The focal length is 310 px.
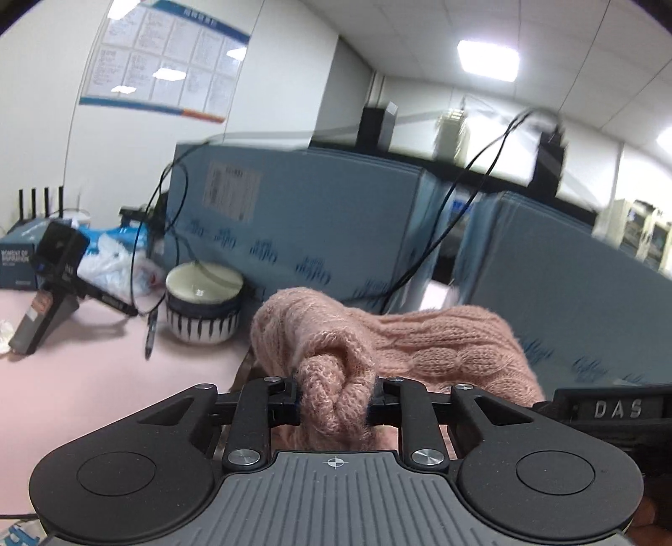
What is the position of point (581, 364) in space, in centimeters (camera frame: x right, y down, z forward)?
(26.7, 8.2, 25.9)

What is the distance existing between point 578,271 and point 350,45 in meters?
3.71

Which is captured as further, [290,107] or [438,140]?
[290,107]

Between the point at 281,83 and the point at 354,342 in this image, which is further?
the point at 281,83

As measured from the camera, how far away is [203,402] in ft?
0.27

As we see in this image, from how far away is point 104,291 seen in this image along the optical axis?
0.34m

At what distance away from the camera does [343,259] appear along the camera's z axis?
35.0cm

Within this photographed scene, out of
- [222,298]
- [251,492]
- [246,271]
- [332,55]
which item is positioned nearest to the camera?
[251,492]

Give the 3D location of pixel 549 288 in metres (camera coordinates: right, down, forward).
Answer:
(0.207, -0.001, 0.257)

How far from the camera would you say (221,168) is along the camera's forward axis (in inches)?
17.07

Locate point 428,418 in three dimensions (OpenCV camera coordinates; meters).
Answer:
(0.025, 0.035, 0.078)

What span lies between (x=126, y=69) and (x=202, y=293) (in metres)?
1.75

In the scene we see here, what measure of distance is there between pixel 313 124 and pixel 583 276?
312.0 cm

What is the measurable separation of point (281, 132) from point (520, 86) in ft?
8.74

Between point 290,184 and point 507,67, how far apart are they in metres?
3.22

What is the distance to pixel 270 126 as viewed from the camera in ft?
7.80

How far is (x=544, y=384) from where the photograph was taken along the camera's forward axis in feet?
0.91

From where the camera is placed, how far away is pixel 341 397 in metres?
0.11

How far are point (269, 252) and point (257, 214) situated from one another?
5.6cm

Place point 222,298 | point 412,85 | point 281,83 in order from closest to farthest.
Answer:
1. point 222,298
2. point 281,83
3. point 412,85

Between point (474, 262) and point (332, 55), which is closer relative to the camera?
point (474, 262)

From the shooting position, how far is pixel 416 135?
139.24 inches

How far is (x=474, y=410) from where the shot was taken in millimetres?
78
